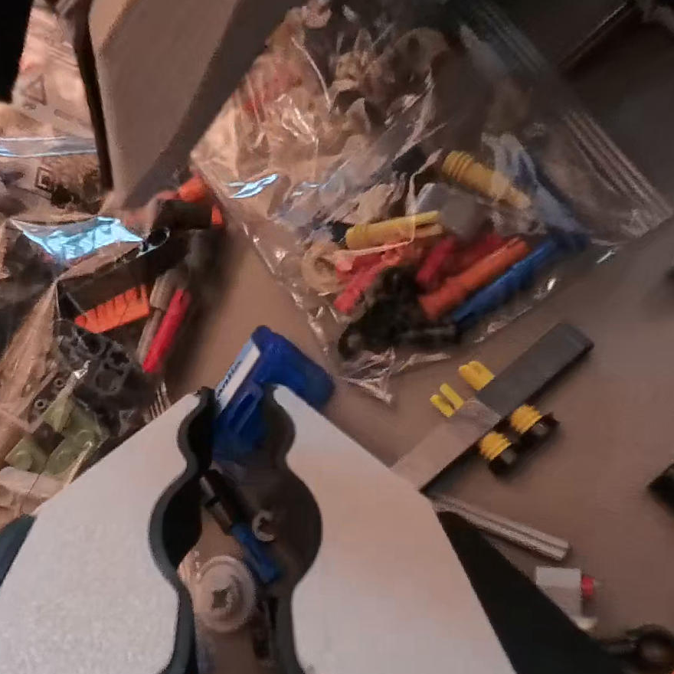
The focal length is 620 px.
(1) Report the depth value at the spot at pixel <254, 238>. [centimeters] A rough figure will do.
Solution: Roughly 16 centimeters
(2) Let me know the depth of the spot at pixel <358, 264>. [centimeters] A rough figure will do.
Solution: Roughly 15 centimeters
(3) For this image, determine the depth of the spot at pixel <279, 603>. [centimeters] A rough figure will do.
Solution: Roughly 14 centimeters
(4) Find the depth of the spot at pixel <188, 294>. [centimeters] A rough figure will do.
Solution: Roughly 16 centimeters
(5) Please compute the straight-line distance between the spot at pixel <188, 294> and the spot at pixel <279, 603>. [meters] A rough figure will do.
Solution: Roughly 0.08 meters
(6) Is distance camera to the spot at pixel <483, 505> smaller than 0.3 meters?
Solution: Yep
